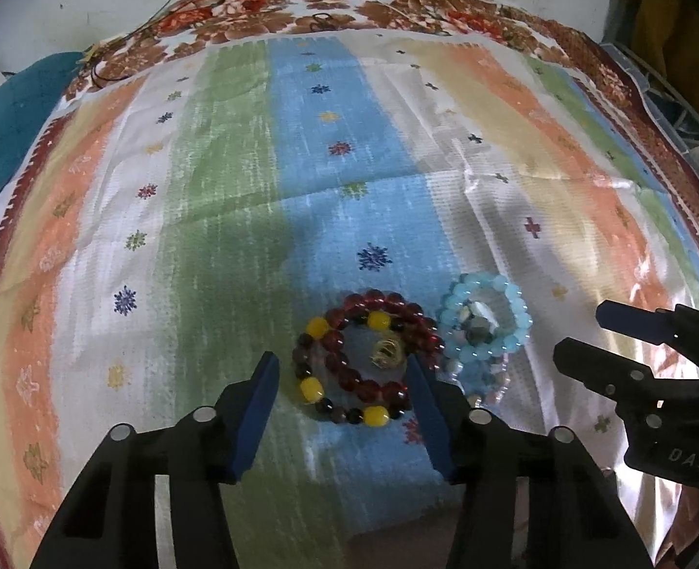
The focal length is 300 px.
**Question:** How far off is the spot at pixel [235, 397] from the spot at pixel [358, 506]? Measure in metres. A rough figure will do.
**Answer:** 0.11

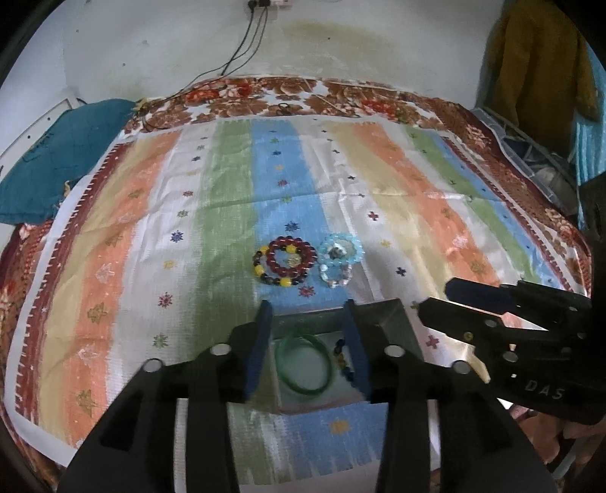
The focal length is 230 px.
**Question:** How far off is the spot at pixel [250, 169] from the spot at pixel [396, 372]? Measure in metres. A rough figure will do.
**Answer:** 0.47

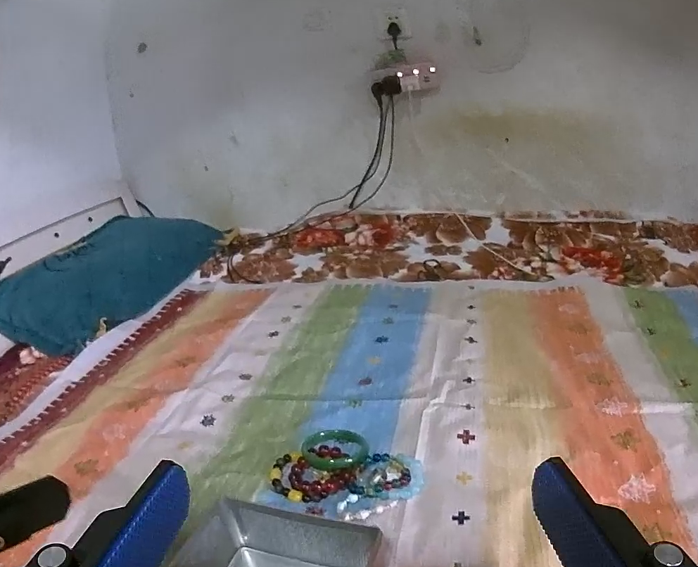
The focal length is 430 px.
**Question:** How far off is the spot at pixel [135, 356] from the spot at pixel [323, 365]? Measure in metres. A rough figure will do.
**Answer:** 0.38

